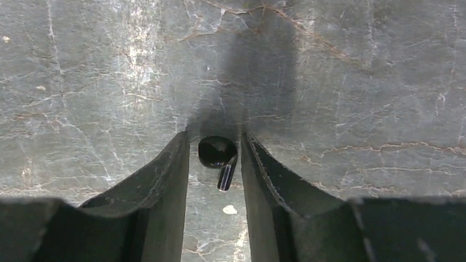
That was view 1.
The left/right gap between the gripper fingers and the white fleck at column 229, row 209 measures 0.7cm to the right.
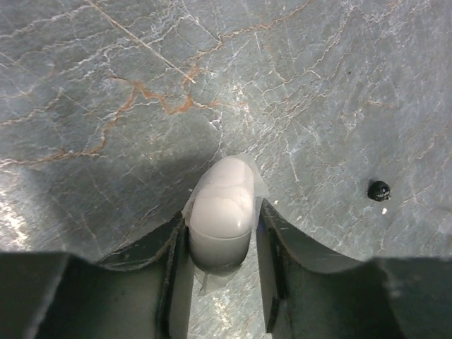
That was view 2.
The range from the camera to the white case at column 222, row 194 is 11.5cm.
